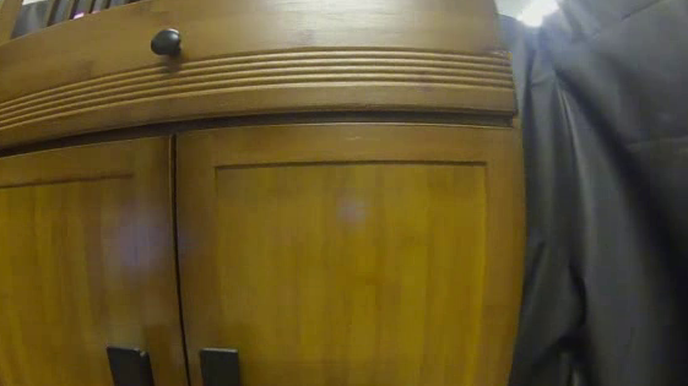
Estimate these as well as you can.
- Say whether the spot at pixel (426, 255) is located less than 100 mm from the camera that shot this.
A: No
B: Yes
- A
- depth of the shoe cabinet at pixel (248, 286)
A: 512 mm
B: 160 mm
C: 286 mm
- C
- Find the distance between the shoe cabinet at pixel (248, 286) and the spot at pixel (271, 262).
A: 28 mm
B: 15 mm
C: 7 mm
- A
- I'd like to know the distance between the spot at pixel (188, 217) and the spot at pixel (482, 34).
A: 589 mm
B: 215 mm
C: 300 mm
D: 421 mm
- C
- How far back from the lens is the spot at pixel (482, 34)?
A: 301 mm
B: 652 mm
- A
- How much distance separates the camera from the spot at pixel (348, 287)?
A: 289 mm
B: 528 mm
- A
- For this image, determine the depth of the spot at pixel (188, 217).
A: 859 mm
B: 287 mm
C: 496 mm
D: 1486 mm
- B
